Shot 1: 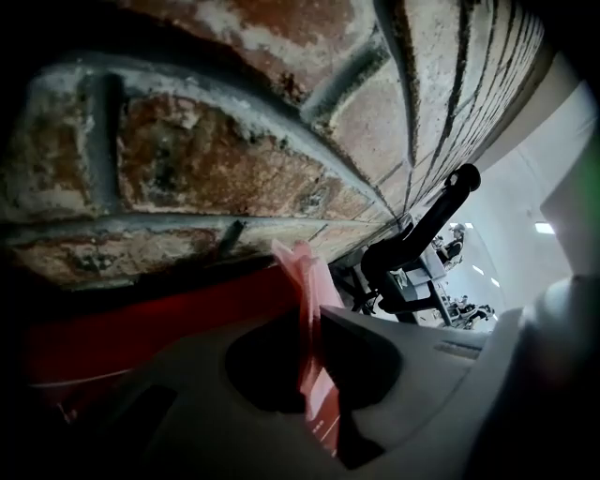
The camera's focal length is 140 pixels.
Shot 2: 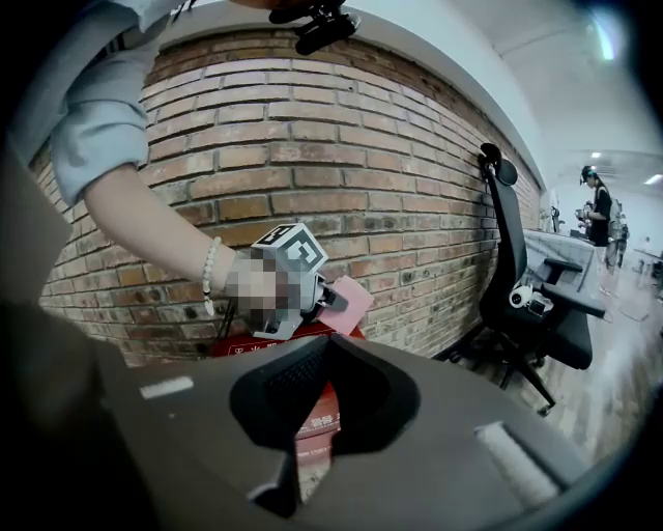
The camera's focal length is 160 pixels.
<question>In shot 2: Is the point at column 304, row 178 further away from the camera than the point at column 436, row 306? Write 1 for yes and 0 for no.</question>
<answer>0</answer>
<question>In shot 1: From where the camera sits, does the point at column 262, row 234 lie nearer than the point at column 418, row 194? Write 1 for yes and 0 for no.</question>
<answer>1</answer>
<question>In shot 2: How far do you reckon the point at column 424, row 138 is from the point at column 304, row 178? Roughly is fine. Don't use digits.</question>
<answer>Four hundred fifty-six millimetres.</answer>
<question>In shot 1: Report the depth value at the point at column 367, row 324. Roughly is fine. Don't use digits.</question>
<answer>Sixty-one millimetres.</answer>
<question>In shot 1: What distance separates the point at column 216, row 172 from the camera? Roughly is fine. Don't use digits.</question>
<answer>Forty-six millimetres.</answer>
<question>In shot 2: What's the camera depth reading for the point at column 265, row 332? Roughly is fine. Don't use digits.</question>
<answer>One hundred ninety-eight millimetres.</answer>
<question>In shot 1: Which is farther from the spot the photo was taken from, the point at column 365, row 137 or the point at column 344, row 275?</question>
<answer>The point at column 344, row 275.</answer>
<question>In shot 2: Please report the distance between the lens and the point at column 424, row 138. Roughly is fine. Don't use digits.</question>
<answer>Four hundred eight millimetres.</answer>
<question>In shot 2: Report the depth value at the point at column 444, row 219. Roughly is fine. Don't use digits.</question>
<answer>Five hundred one millimetres.</answer>
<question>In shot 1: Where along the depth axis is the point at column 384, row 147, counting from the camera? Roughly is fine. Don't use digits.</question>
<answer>Eighty-seven millimetres.</answer>
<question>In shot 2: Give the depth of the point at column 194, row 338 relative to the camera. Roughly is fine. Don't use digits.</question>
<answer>Three hundred twenty-nine millimetres.</answer>
